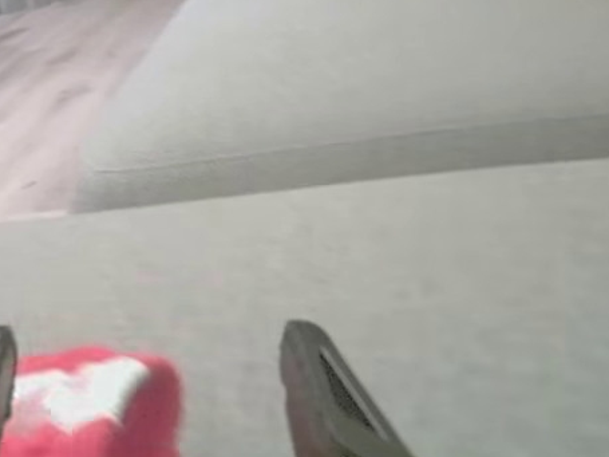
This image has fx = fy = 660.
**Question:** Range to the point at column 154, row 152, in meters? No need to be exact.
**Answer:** About 0.55 m.

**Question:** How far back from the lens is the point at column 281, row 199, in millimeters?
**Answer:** About 374 mm.

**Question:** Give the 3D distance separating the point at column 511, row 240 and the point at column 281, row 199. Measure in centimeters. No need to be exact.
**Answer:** About 12 cm.

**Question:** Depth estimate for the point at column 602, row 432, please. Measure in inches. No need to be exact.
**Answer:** About 8 in.

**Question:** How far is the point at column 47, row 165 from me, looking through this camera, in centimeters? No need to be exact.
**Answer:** About 149 cm.

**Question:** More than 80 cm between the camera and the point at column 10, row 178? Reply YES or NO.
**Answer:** YES.

